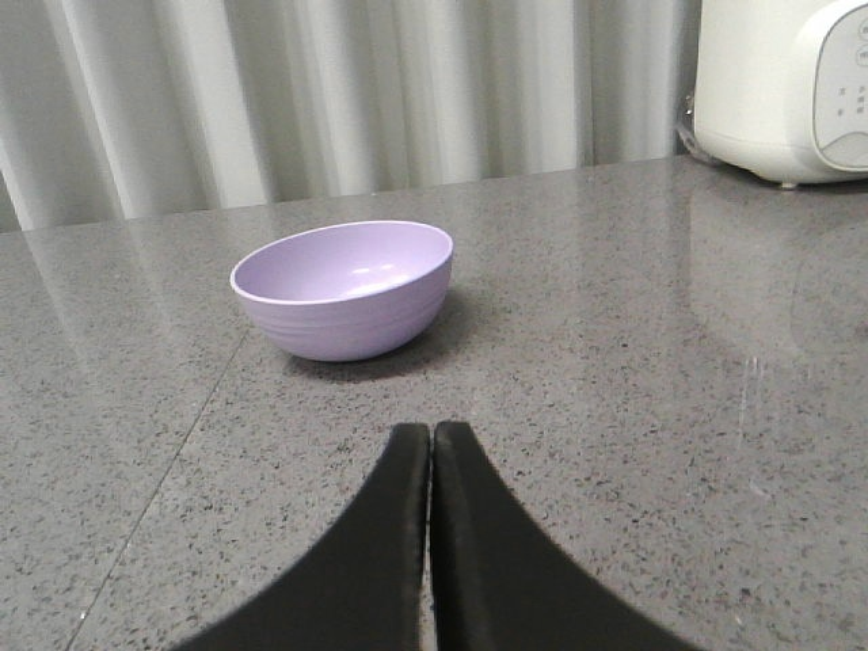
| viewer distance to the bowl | 18.2in |
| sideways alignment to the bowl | left 1.5in |
